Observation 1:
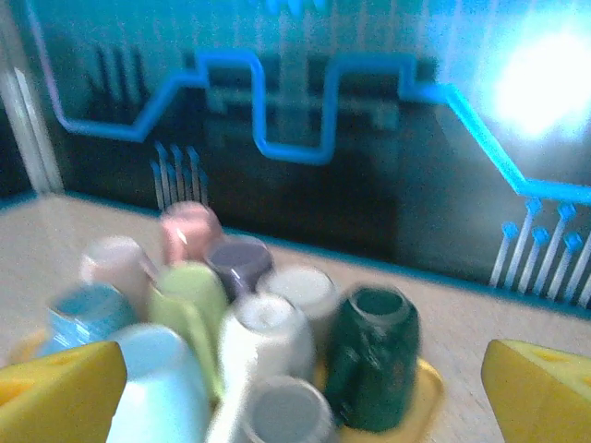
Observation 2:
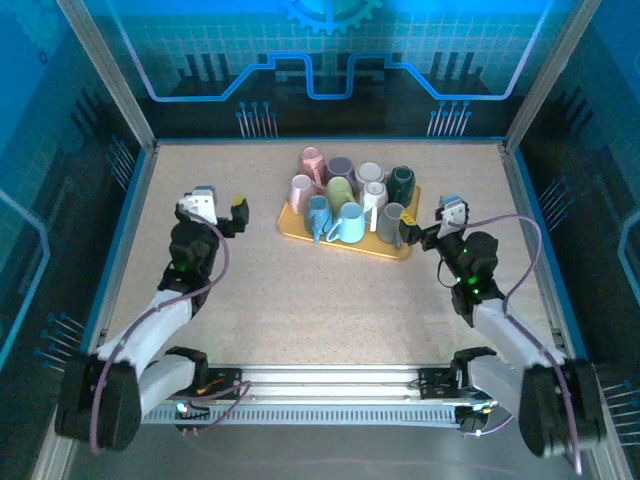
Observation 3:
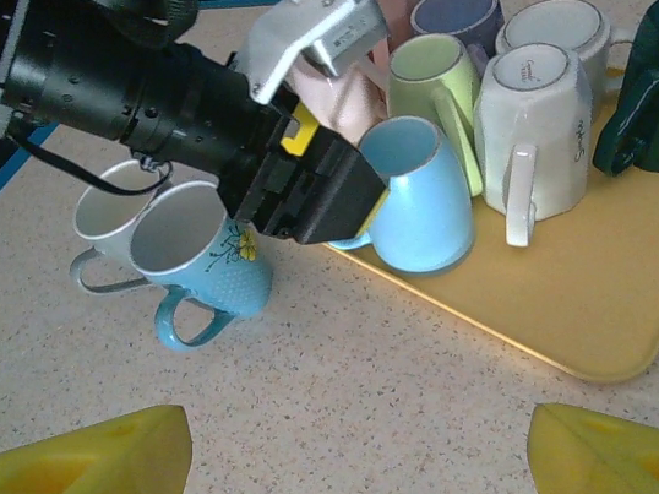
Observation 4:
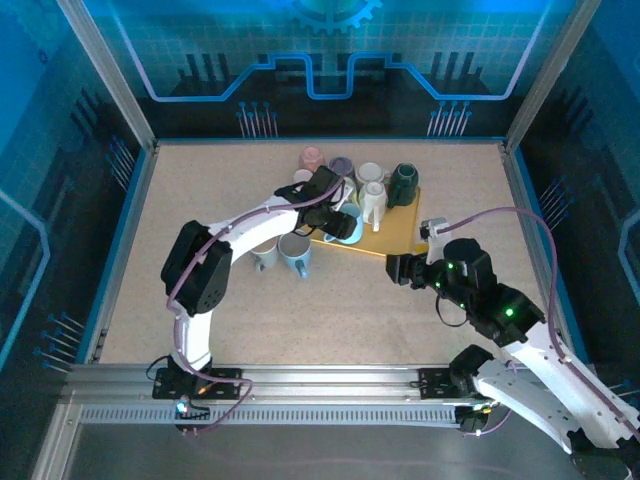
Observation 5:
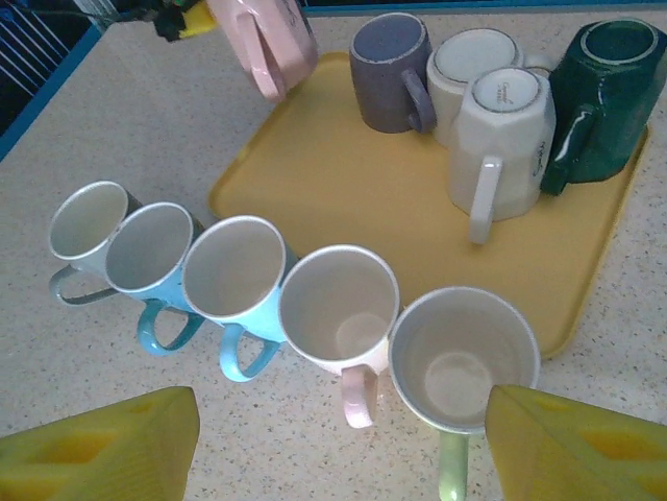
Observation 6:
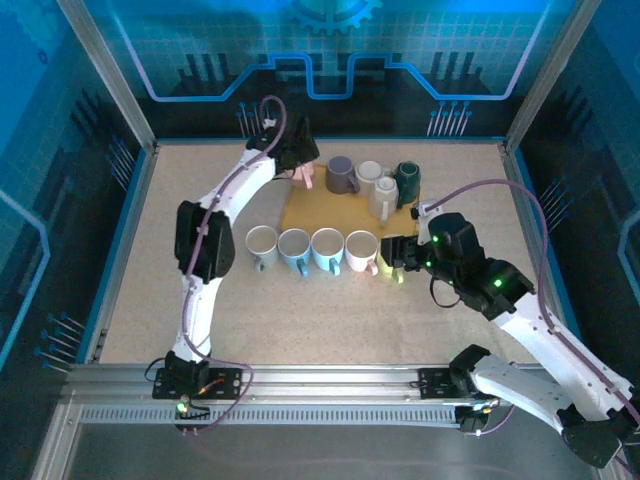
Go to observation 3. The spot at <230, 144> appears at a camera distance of 24.1 centimetres.
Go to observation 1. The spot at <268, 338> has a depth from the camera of 27.0 centimetres.
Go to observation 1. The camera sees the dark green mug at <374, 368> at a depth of 28.8 centimetres.
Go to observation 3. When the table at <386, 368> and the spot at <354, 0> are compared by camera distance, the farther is the table at <386, 368>.
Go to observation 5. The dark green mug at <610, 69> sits 28.0 centimetres from the camera.
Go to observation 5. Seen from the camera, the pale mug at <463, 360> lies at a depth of 32.3 centimetres.
